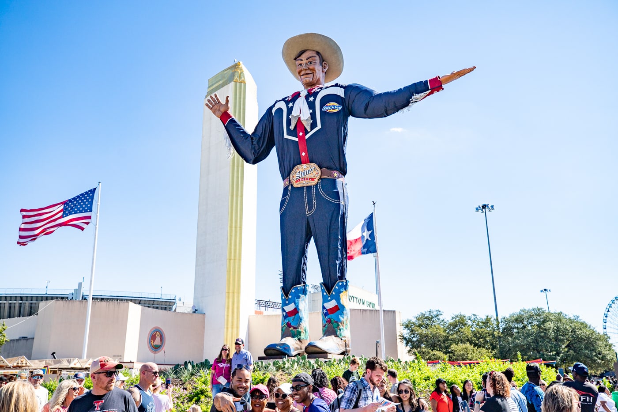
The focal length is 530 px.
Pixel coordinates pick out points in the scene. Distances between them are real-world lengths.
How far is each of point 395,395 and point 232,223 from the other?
49.6ft

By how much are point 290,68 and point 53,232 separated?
9.11 metres

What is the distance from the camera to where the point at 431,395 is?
24.2 ft

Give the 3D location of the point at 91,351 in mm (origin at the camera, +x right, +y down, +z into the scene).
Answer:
(-7440, 4985, 18297)

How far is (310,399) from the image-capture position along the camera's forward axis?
14.4 ft

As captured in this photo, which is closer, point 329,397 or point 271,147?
point 329,397

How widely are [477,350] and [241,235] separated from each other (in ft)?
44.1

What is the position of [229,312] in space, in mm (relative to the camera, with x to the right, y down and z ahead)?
(-2973, 3970, 19953)

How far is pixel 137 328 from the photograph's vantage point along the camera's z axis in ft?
62.2

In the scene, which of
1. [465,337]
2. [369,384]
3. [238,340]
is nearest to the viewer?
[369,384]

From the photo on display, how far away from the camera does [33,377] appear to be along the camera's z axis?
6.92 metres

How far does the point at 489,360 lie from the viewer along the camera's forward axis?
515 inches

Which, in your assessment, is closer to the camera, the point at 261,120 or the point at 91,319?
the point at 261,120

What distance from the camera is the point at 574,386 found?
5762 millimetres

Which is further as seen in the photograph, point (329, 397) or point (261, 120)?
point (261, 120)

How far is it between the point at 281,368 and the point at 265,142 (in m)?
5.03

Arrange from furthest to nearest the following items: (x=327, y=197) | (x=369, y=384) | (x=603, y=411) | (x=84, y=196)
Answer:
(x=84, y=196)
(x=327, y=197)
(x=603, y=411)
(x=369, y=384)

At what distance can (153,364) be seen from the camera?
16.7ft

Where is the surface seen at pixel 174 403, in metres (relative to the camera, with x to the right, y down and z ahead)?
(-2.31, 3.38, 9.15)

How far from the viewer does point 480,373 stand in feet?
35.7

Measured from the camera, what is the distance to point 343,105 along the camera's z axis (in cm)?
1113

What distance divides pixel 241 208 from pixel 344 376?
1409 cm

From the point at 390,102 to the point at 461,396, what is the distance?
5495 millimetres
